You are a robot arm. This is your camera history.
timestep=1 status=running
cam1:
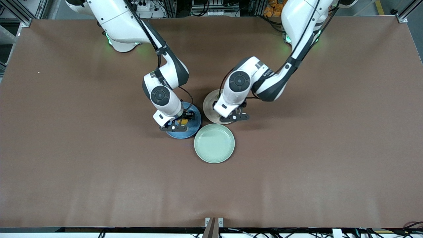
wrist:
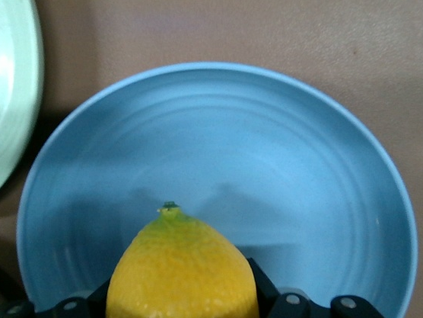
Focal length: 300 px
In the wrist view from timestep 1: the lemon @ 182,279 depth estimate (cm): 9.7
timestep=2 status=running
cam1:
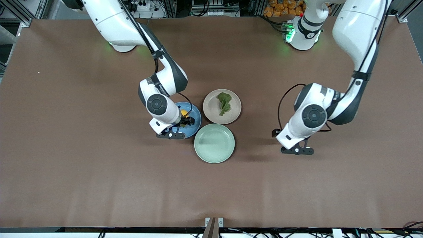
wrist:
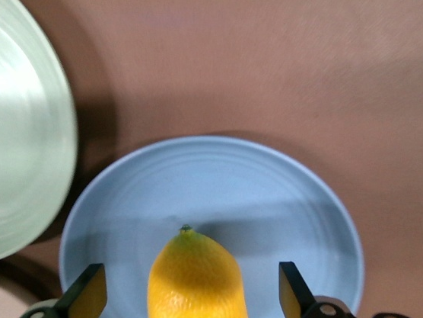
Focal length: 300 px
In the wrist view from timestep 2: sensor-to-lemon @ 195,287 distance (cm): 16.0
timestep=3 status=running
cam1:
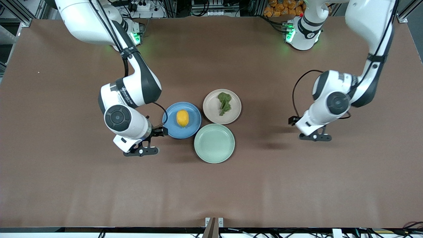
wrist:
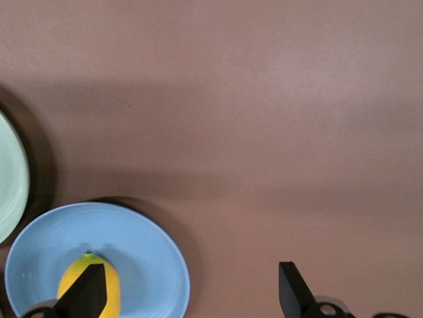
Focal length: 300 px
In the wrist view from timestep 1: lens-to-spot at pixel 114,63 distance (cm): 15.3
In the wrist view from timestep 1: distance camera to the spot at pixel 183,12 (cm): 14.5
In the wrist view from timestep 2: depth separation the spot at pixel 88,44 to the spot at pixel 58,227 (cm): 3.9
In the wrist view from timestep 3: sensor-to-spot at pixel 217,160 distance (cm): 31.5
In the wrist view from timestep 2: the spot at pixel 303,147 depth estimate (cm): 19.4
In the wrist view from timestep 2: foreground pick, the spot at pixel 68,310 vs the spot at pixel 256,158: spot at pixel 68,310
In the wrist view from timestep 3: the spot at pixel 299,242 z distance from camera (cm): 34.2
